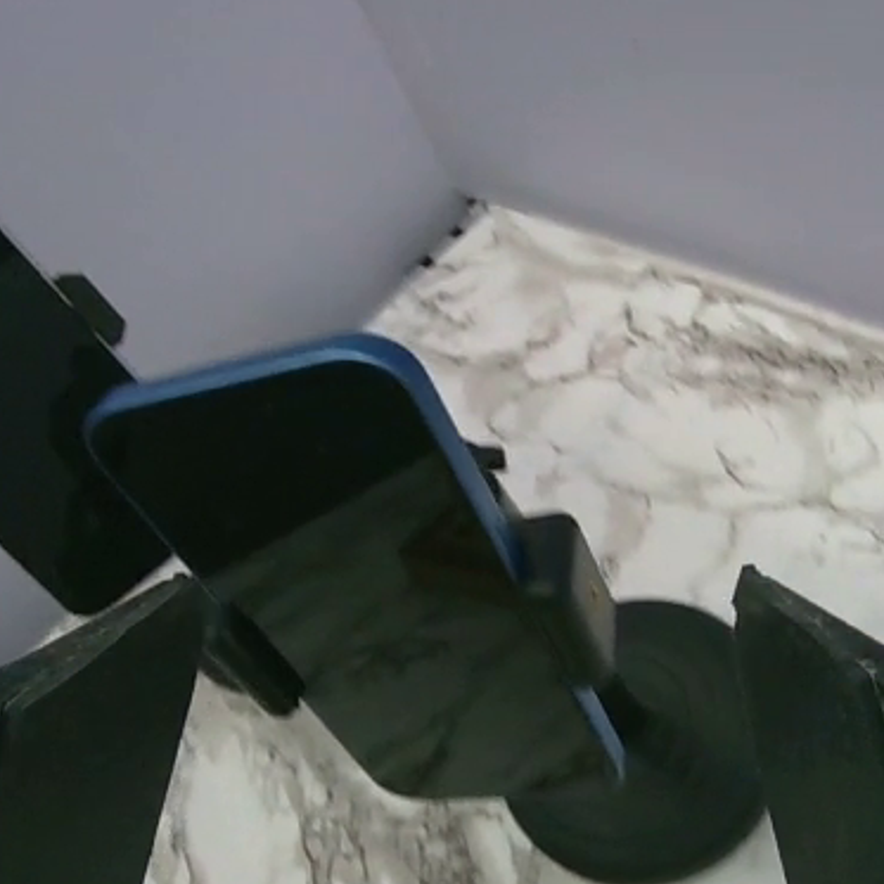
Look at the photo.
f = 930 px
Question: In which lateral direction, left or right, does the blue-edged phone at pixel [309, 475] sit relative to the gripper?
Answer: The answer is left.

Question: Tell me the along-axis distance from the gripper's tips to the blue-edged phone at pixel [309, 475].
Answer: About 3.2 cm.

